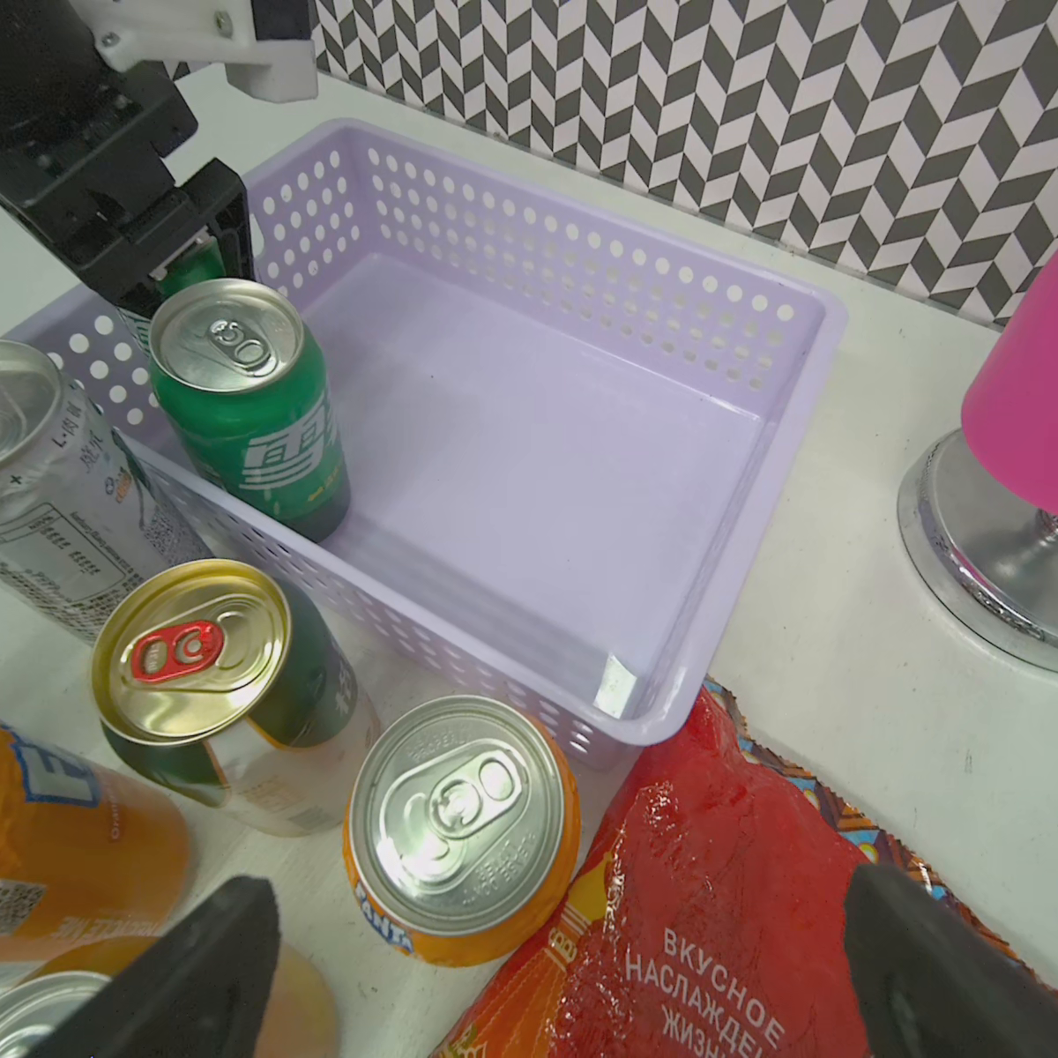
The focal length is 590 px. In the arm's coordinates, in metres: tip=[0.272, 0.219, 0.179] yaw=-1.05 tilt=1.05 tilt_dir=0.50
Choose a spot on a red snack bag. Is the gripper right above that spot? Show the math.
Red snack bag: at (713, 869)
Spot straight below the gripper: (526, 915)
Error right in the picture ≈ 0.070 m
Error up in the picture ≈ 0.018 m
Picture right, in the arm's axes = (cos(yaw), sin(yaw)) = (cos(-1.05), sin(-1.05)) = (0.498, -0.867)
Picture up, in the arm's axes = (-sin(yaw), cos(yaw)) = (0.867, 0.498)
Move = error right × picture right + error up × picture up = 0.070 × (0.498, -0.867) + 0.018 × (0.867, 0.498) = (0.050, -0.052) m
Goal = tip + move = (0.272, 0.219) + (0.050, -0.052) = (0.322, 0.167) m
Distance to move = √(0.050² + (-0.052)²) = 0.072 m
Lined up (within 0.02 m)? 0.072 ≥ 0.02, so no
